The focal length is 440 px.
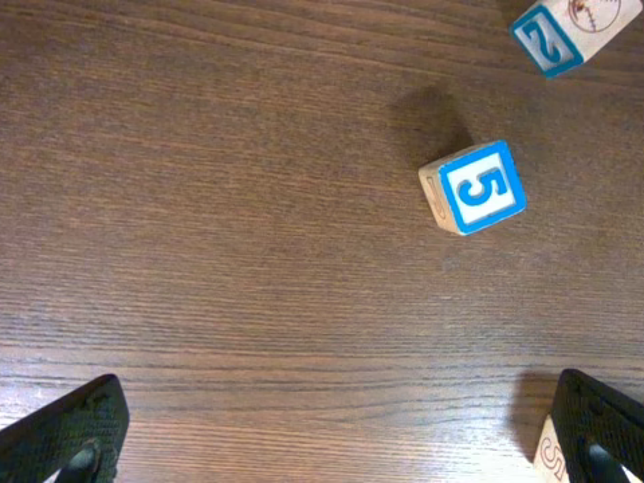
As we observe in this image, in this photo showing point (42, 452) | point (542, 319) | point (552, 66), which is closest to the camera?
point (42, 452)

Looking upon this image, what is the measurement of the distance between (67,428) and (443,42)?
195 mm

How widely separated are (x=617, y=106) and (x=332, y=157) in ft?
0.455

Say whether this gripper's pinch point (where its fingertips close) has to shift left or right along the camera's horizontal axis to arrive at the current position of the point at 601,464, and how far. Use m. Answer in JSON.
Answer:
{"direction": "right", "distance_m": 0.047}

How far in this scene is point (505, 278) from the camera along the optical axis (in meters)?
0.208

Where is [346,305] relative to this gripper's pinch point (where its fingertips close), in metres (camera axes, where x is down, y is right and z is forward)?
(-0.004, 0.008, 0.113)

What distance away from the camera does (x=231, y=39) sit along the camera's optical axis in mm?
191

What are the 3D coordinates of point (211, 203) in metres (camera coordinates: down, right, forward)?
(-0.017, -0.050, 0.199)

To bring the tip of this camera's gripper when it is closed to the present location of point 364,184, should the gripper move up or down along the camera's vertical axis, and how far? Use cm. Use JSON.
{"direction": "up", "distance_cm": 6.0}

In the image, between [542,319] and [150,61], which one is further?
[542,319]

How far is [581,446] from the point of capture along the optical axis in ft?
0.266

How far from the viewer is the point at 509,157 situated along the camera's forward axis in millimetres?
170

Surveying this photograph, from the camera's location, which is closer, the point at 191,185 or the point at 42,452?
the point at 42,452

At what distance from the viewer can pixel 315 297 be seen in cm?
20.7

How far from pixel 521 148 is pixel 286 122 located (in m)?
0.110

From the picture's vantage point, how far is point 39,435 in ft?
0.231

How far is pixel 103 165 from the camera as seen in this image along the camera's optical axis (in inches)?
7.71

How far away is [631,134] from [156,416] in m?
0.266

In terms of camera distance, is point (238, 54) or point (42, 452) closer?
point (42, 452)

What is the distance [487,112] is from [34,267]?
0.716 feet

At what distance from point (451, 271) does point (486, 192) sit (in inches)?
1.95

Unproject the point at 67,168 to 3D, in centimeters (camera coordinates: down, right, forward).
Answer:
(-3.2, -11.1, 19.5)

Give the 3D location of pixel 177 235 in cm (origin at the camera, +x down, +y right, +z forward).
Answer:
(-0.3, -6.5, 20.1)

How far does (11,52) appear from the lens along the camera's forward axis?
0.189 metres

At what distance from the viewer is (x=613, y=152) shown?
20.2 centimetres

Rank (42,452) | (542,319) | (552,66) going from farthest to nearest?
(542,319)
(552,66)
(42,452)

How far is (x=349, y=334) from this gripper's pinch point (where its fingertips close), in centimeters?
11.6
